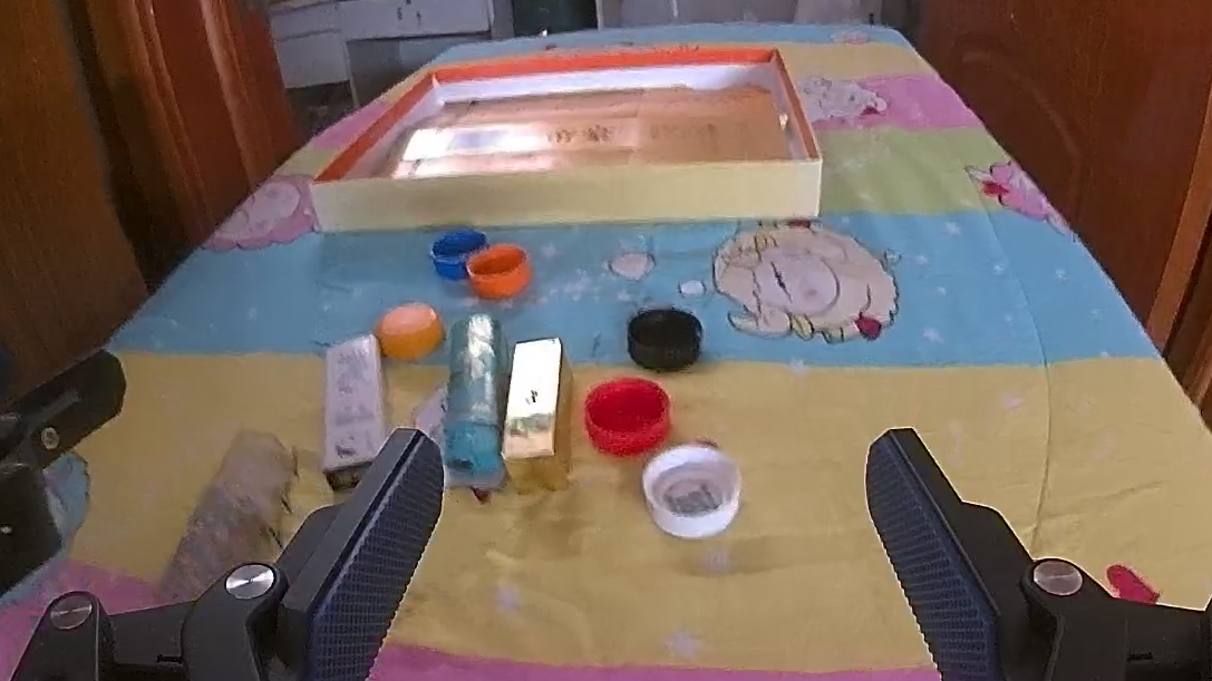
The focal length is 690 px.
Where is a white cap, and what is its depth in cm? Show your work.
Position in the image: (694, 480)
Edges: (643, 492), (740, 492)
Size in the image = 740 - 643 = 97 px
Actual size ≈ 3.0 cm
Distance from the camera = focal length * actual size / size in the image = 690 * 3.0 / 97 = 21.3 cm
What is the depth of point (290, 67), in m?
1.959
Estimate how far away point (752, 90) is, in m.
0.526
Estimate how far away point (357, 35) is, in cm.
189.0
